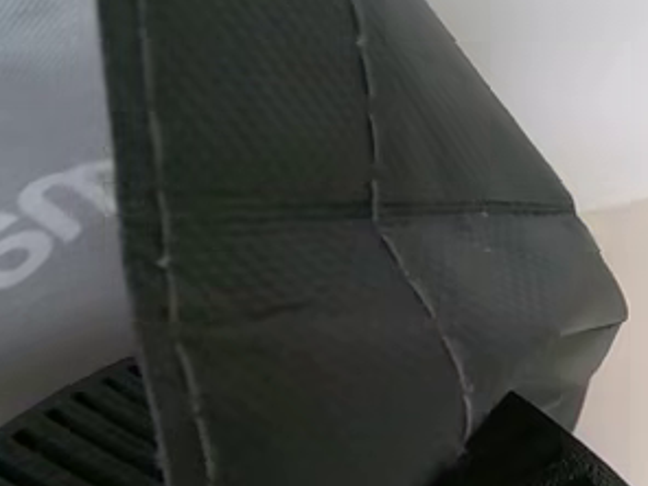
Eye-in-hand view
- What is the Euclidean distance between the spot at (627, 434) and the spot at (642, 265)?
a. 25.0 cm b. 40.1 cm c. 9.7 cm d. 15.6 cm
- c
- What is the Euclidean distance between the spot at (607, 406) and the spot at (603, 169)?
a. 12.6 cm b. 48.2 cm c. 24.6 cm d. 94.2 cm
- a
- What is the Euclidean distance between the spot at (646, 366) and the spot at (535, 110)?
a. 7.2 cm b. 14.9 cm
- b
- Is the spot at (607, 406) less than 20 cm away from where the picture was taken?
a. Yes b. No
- b
